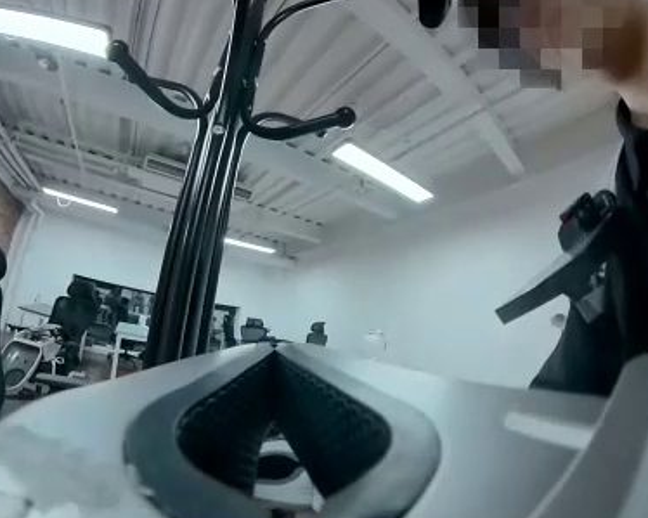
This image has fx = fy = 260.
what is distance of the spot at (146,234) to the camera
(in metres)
4.223

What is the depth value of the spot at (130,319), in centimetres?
407.4

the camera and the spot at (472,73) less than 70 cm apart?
no

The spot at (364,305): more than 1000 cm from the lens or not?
no

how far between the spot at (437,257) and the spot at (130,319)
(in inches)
204.9

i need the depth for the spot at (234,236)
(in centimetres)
451.3

